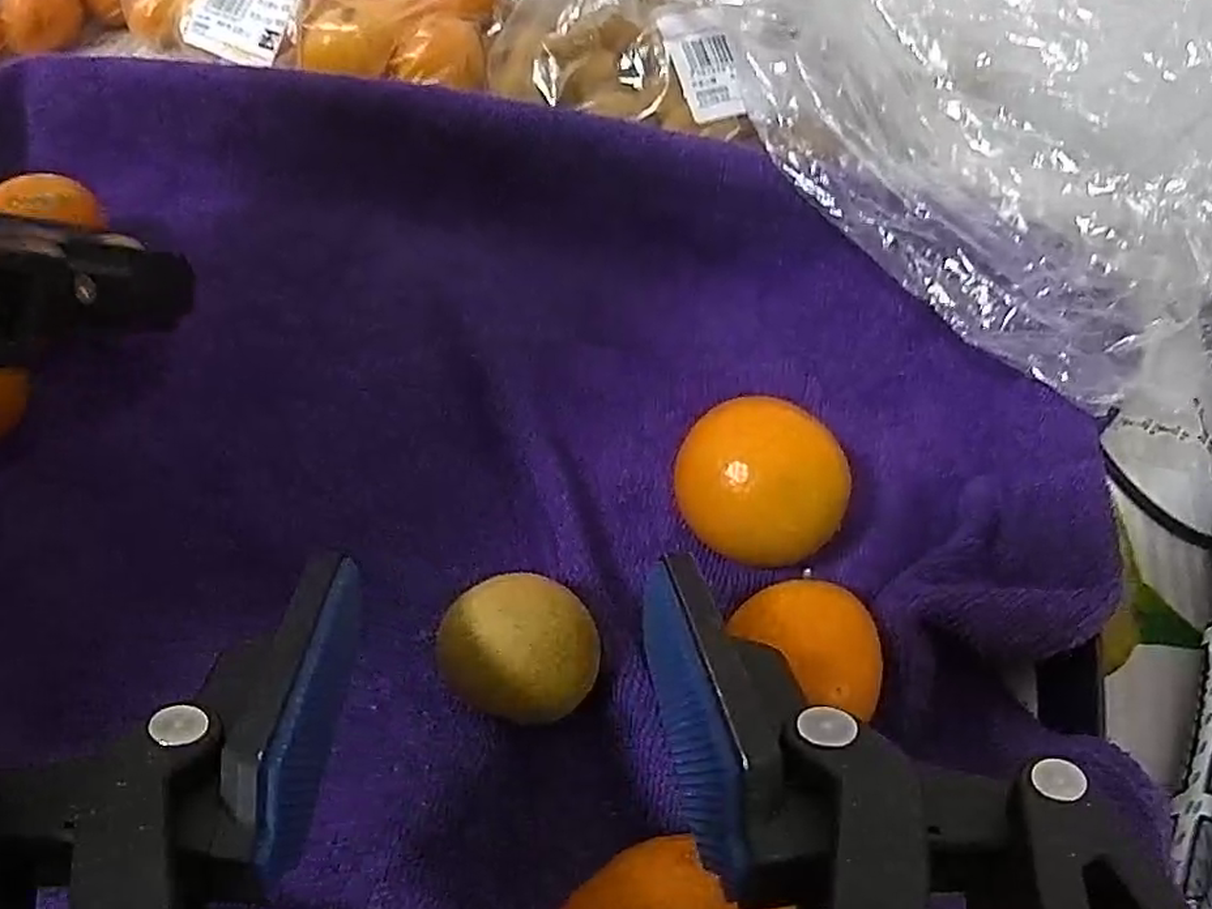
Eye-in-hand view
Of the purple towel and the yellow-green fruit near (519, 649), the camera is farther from the purple towel.
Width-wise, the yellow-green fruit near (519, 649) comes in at 28 millimetres.
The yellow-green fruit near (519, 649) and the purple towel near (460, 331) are 91 millimetres apart.
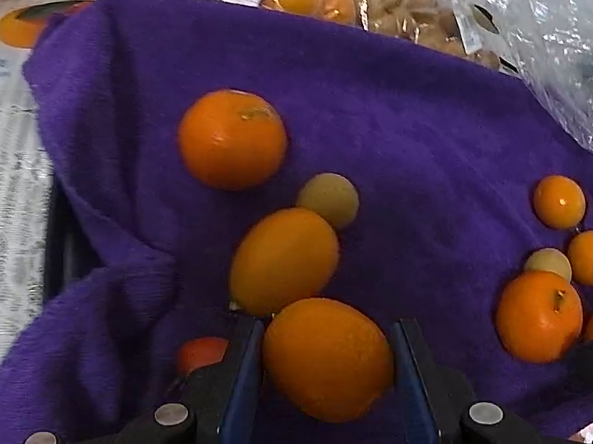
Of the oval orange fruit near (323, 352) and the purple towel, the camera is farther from the purple towel.
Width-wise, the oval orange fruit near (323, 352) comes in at 34 millimetres.
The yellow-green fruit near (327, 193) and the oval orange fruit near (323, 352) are 76 millimetres apart.
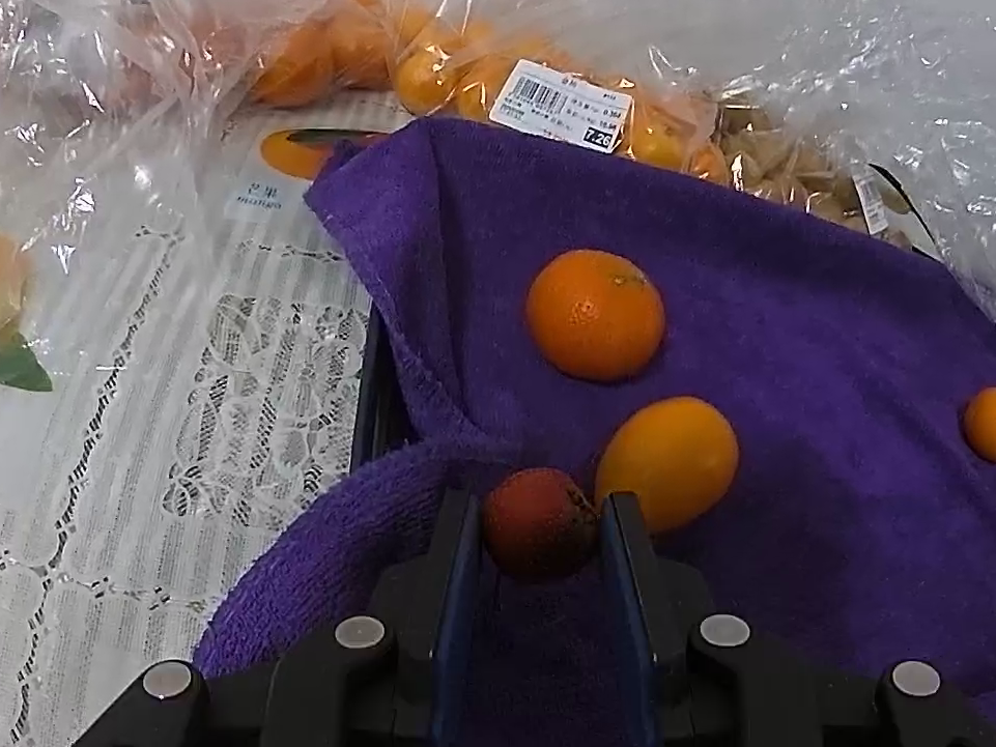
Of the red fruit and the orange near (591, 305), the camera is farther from the orange.
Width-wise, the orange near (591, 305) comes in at 41 millimetres.
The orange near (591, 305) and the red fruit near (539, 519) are 81 millimetres apart.
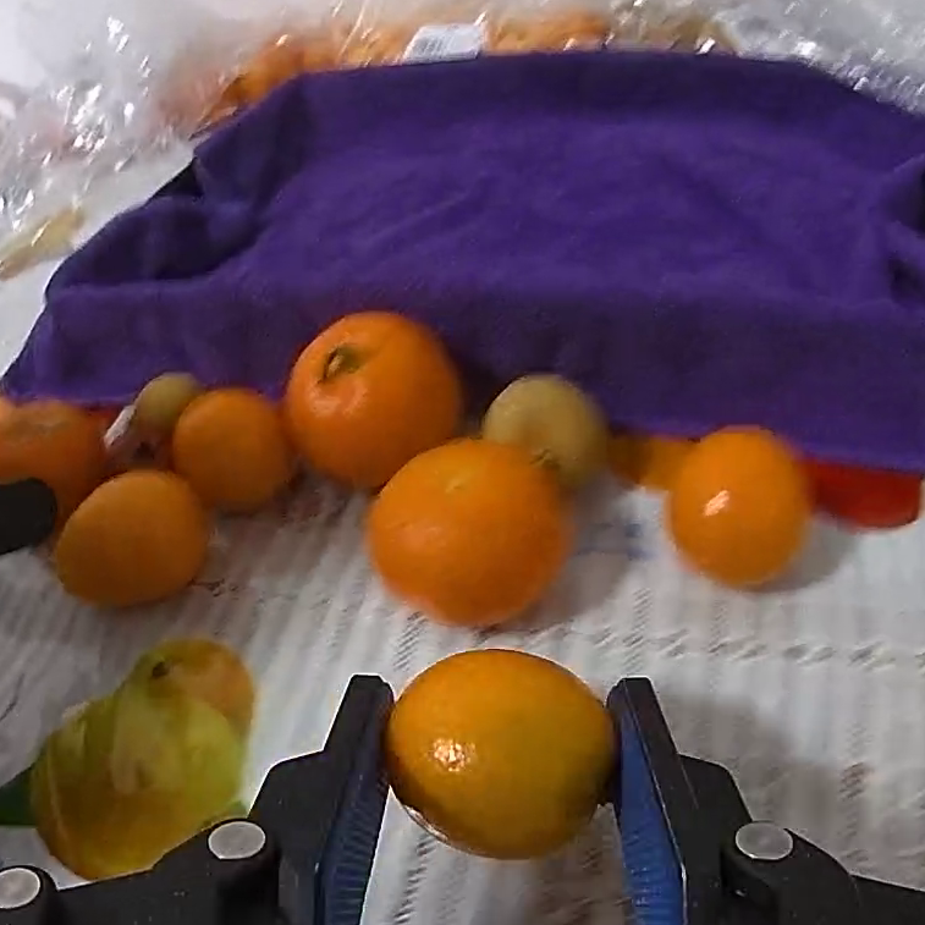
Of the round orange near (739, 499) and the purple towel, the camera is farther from the purple towel.
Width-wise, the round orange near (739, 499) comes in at 29 millimetres.
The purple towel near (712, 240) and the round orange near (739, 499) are 129 millimetres apart.
